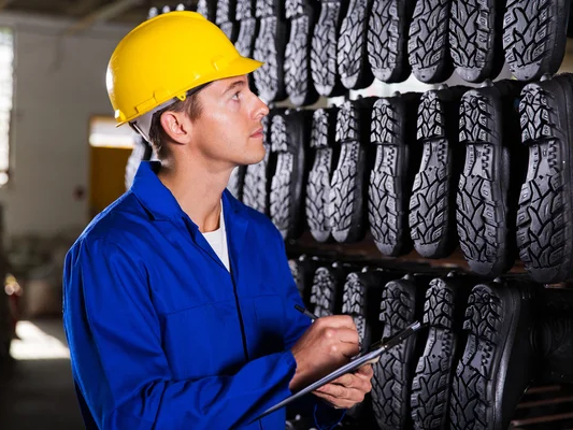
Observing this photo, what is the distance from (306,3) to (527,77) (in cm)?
101

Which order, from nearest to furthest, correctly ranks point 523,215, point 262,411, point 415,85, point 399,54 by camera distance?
1. point 262,411
2. point 523,215
3. point 399,54
4. point 415,85

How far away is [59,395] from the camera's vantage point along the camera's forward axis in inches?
219

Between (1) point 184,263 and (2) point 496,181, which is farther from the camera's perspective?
(2) point 496,181

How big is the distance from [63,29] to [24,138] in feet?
5.48

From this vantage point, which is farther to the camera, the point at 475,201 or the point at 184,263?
the point at 475,201

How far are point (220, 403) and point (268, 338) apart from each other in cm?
31

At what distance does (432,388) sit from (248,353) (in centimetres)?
73

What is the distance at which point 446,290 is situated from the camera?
207cm

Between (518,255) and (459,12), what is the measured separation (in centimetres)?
64

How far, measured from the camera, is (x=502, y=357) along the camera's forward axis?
191 cm

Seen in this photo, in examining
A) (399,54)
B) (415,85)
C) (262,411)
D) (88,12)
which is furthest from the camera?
(88,12)

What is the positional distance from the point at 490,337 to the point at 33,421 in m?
3.79

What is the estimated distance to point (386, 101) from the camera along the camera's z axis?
222cm

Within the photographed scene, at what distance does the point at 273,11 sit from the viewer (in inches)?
111

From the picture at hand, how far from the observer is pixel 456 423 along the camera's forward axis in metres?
2.02

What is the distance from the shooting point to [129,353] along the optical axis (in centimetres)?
135

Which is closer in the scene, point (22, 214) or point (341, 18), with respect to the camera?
point (341, 18)

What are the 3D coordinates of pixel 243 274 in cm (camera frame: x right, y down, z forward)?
(-9, 12, 159)

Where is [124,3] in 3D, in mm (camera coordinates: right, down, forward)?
(-1943, -2528, 9342)

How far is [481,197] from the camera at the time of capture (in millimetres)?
1923

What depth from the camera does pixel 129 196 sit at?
5.11ft

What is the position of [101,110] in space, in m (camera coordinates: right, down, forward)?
(-2.71, -1.54, 11.43)
